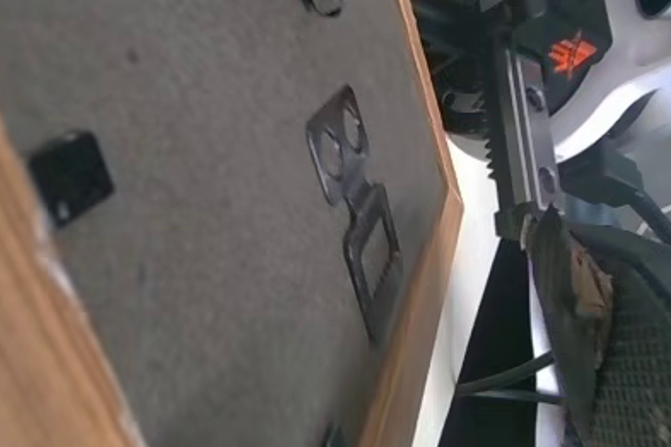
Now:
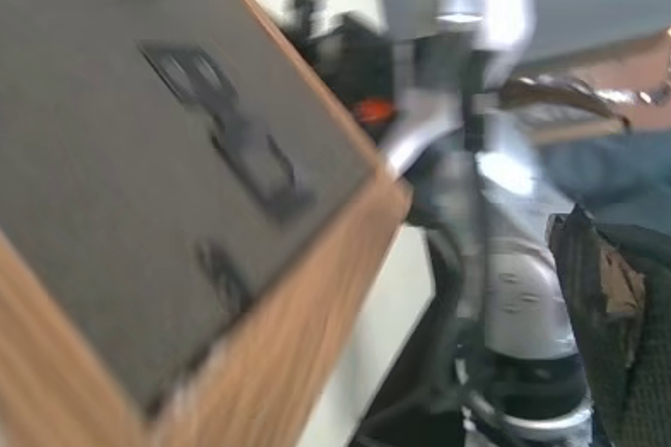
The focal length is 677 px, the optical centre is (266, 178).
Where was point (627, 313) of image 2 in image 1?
on the gripper
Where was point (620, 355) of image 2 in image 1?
on the gripper
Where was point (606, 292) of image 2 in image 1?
on the gripper
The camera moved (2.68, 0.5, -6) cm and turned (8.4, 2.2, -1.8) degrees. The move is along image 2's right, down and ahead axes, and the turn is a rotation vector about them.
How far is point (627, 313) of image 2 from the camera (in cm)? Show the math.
In image 1: it moves with the camera, so can't triangulate
Depth ≈ 8.1 cm
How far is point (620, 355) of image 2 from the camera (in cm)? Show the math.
In image 1: it moves with the camera, so can't triangulate
Depth ≈ 8.3 cm
